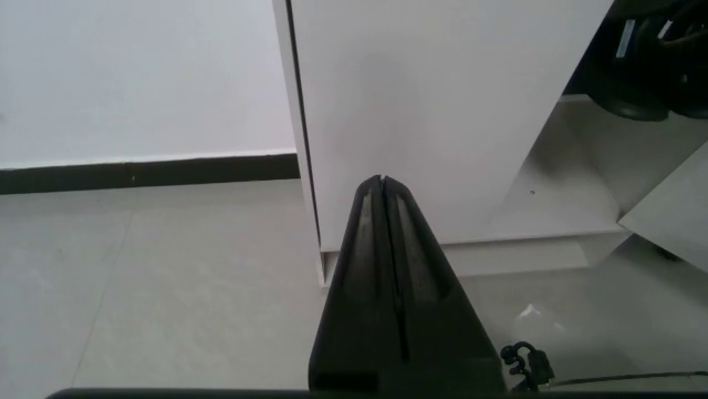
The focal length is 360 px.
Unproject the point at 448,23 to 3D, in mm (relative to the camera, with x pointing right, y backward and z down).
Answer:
(83, -297, -151)

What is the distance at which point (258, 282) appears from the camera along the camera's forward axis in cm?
68.4

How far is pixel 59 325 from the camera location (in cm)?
63.1

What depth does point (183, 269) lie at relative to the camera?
693 mm

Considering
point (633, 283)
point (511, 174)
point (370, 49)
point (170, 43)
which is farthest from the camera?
point (633, 283)

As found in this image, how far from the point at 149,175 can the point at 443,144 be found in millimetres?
644

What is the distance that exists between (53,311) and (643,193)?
1030 millimetres

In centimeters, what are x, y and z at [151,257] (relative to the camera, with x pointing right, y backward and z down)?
(-39.1, -70.7, 10.4)

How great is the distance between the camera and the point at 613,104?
384 mm

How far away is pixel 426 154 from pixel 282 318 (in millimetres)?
408

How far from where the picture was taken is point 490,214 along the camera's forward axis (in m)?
0.523

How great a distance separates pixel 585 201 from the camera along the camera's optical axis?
614mm

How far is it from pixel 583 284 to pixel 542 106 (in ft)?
1.630

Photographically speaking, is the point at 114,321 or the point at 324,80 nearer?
the point at 324,80

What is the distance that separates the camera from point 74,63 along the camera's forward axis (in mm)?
593

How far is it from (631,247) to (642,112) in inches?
19.84

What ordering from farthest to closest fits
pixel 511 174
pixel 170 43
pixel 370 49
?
pixel 170 43 > pixel 511 174 > pixel 370 49

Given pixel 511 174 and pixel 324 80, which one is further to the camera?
pixel 511 174

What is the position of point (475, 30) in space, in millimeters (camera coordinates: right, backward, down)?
(107, -303, -149)

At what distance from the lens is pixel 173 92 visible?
2.109 feet

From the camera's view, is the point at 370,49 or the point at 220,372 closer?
the point at 370,49

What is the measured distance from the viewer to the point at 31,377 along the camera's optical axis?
0.584 meters

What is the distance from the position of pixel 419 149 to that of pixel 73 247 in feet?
2.364
